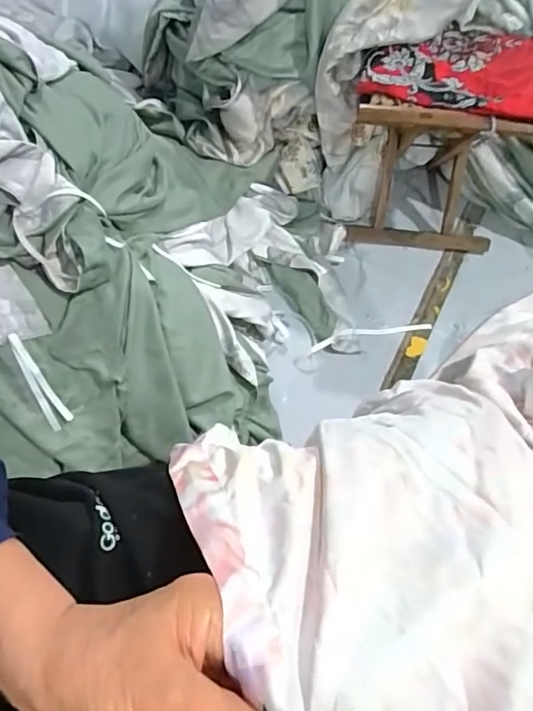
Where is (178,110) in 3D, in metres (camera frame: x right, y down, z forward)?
(-0.183, -0.510, 1.051)

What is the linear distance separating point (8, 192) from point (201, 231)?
34.2 cm

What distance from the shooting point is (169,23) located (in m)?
1.046

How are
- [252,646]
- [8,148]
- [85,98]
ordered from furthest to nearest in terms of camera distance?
[85,98] > [8,148] > [252,646]

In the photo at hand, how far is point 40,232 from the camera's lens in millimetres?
713

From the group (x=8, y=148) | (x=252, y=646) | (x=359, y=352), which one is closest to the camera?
(x=252, y=646)

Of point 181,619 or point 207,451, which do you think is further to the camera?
point 207,451

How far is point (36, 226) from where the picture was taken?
0.712m

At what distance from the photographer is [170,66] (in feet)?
3.844

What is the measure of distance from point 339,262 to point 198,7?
1.890 feet

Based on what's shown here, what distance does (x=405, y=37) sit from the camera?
0.910 meters

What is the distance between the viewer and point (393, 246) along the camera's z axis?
108.5cm

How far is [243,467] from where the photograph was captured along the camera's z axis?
1.235ft

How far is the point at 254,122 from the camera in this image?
40.13 inches

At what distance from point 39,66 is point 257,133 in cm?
43.0

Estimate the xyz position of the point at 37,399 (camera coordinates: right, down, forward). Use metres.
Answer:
(-0.322, 0.061, 0.730)

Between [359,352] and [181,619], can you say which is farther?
[359,352]

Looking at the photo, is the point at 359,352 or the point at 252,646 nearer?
the point at 252,646

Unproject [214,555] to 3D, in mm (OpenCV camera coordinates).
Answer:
(-29, 111, 293)

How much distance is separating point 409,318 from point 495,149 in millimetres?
416

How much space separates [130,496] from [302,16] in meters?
0.951

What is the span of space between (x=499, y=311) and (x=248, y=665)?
0.910 meters

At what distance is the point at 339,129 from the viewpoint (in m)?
1.024
